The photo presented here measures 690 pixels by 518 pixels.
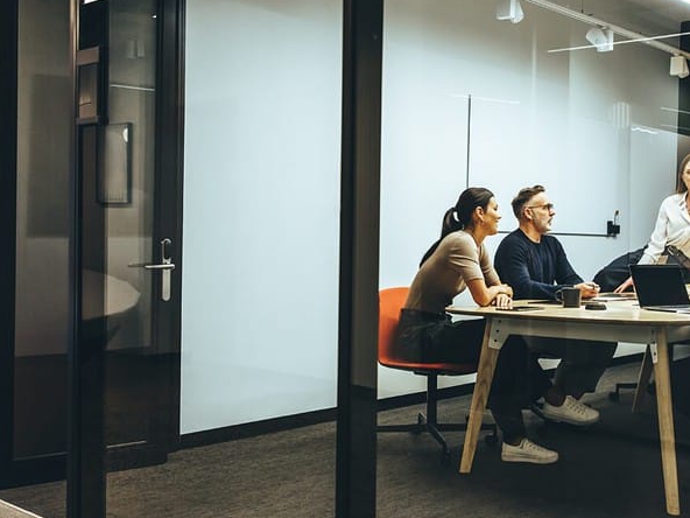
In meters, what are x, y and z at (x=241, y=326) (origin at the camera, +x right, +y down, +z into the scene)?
(-0.30, 0.19, 2.74)

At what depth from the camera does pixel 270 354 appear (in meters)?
2.65

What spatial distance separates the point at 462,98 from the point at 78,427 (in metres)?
2.05

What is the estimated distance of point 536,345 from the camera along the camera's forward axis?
7.03ft

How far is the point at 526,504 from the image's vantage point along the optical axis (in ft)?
6.97

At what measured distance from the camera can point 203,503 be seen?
2909mm

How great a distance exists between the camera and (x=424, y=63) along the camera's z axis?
2.33 m

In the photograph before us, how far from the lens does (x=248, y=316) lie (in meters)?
2.71

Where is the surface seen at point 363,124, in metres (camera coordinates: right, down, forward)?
(0.05, -0.35, 2.47)

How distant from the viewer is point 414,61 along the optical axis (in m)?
2.36

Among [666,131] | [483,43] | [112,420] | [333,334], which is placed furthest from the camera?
[112,420]

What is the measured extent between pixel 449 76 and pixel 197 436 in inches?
55.0

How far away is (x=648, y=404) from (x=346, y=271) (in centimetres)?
92

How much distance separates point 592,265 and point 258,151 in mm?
1114

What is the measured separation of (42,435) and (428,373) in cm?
258

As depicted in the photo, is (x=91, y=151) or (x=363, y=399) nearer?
(x=363, y=399)

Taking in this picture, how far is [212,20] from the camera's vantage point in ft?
9.32

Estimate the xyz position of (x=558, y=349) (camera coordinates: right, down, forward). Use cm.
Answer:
(48, 20, 208)

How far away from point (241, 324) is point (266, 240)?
0.86 ft

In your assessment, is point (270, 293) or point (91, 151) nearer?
point (270, 293)

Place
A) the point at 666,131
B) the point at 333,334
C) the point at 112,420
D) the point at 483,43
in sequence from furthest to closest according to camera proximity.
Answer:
1. the point at 112,420
2. the point at 333,334
3. the point at 483,43
4. the point at 666,131

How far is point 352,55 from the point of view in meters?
2.47

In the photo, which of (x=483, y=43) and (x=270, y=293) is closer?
(x=483, y=43)
